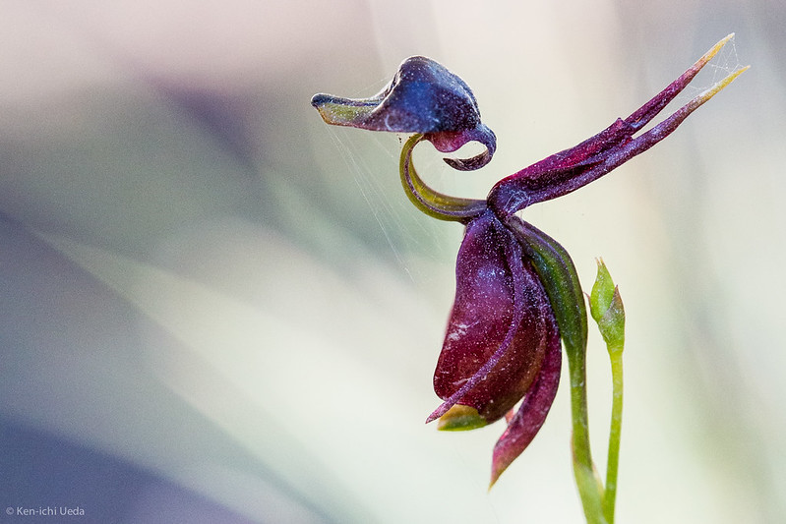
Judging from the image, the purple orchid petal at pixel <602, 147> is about 1.3 cm long.
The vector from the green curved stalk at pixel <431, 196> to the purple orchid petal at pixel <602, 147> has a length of 0.8 cm.
